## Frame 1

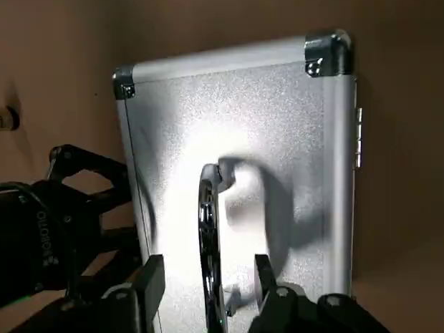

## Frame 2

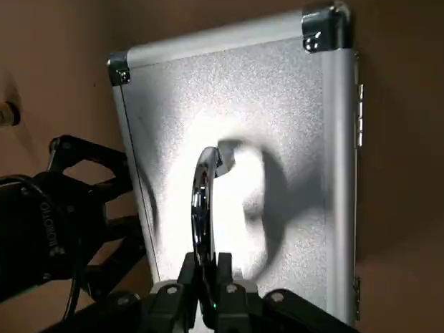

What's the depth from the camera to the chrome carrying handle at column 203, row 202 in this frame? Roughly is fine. 14 cm
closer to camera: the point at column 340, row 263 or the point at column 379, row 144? The point at column 340, row 263
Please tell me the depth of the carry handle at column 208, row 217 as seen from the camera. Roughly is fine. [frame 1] 15 cm
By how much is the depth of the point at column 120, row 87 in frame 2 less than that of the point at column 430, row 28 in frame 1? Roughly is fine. 4 cm
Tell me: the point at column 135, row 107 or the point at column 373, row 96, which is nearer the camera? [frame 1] The point at column 135, row 107
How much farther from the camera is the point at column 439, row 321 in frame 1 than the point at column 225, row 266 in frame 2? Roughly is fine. 15 cm
